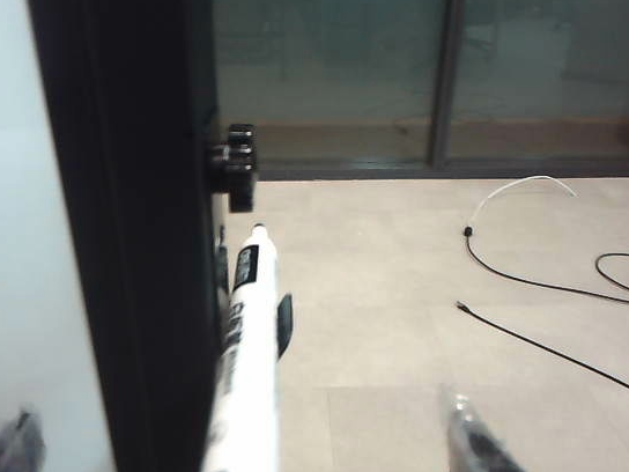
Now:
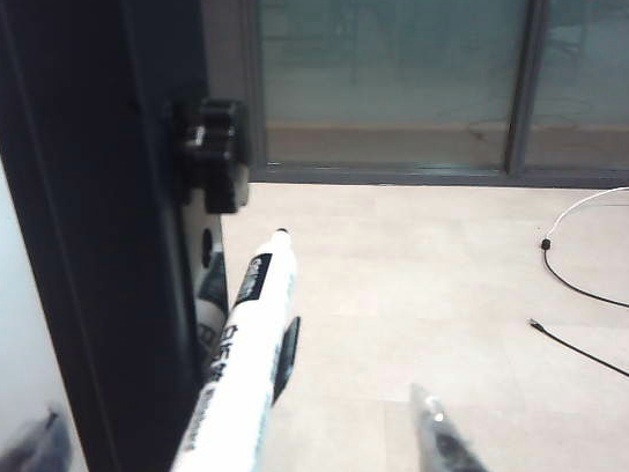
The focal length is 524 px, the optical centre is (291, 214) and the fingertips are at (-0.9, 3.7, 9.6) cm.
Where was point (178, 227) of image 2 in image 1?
[209, 223]
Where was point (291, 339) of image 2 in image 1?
[286, 311]
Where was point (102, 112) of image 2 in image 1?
[162, 138]
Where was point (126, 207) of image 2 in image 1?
[174, 209]
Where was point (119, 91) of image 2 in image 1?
[177, 123]
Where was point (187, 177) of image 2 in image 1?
[214, 184]
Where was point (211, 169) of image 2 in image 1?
[237, 179]
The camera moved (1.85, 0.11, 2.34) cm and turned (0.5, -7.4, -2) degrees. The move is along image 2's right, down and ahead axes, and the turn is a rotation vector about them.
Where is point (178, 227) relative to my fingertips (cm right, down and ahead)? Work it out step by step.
In image 1: (209, 223)
Lens distortion: small
Corrected for the turn = (209, 223) rotated by (-0.5, 7.4, 2) degrees = (277, 226)
Shift in x = 277 − 178 = 99 px
Pixels from centre = 277 − 291 = -14 px
Depth = (focal length × move right − pixels from centre × move ahead) / shift = (524 × 1.85 − (-14) × 2.34) / 99 = (969.4 − (-32.76)) / 99 = 1002.16 / 99 = 10.1 cm
Right of the camera = (x − centre x) × depth / focal length = (178 − 291) × 10.1 / 524 = -2.2 cm
Down from the camera = (y − centre y) × depth / focal length = (227 − 214) × 10.1 / 524 = 0.3 cm
Offset = (right, down, depth) − fingertips = (-2.2, 0.3, 10.1) − (-0.9, 3.7, 9.6) = (-1.3, -3.4, 0.5) cm
Between the fingers? no
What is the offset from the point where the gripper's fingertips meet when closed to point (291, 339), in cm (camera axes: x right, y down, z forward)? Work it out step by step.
In image 1: (286, 311)
Lens distortion: small
Corrected for the turn = (286, 311) rotated by (-0.5, 7.4, 2) degrees = (351, 317)
Shift in x = 351 − 291 = 60 px
Pixels from centre = 351 − 291 = 60 px
Depth = (focal length × move right − pixels from centre × move ahead) / shift = (524 × 1.85 − 60 × 2.34) / 60 = (969.4 − 140.4) / 60 = 829 / 60 = 13.8 cm
Right of the camera = (x − centre x) × depth / focal length = (291 − 291) × 13.8 / 524 = 0.0 cm
Down from the camera = (y − centre y) × depth / focal length = (339 − 214) × 13.8 / 524 = 3.3 cm
Offset = (right, down, depth) − fingertips = (0.0, 3.3, 13.8) − (-0.9, 3.7, 9.6) = (0.9, -0.4, 4.2) cm
Between the fingers? no
